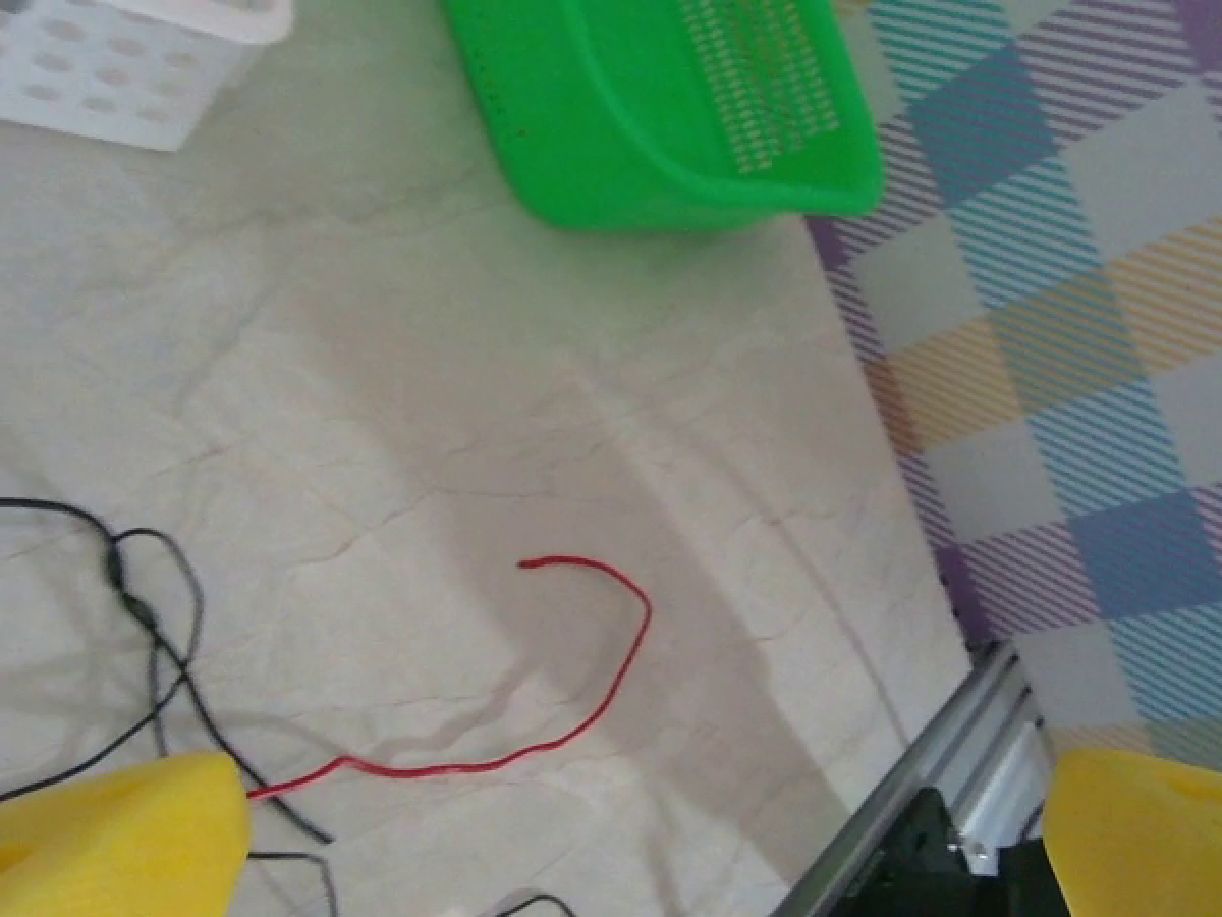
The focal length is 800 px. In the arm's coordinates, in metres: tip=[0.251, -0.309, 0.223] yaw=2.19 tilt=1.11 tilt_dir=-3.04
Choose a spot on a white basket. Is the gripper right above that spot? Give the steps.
White basket: pixel (131, 72)
Spot straight below the gripper: (132, 838)
Error right in the image ≈ -0.064 m
Error up in the image ≈ 0.207 m
Image right, in the arm's axes = (cos(yaw), sin(yaw)) = (cos(2.19), sin(2.19)) = (-0.580, 0.814)
Image up, in the arm's axes = (-sin(yaw), cos(yaw)) = (-0.814, -0.580)
Move = error right · image right + error up · image up = -0.064 · (-0.580, 0.814) + 0.207 · (-0.814, -0.580) = (-0.131, -0.172) m
New position = tip + move = (0.251, -0.309) + (-0.131, -0.172) = (0.120, -0.481) m
Length of the move = √((-0.131)² + (-0.172)²) = 0.216 m
Lined up (within 0.02 m)? 0.216 ≥ 0.02, so no
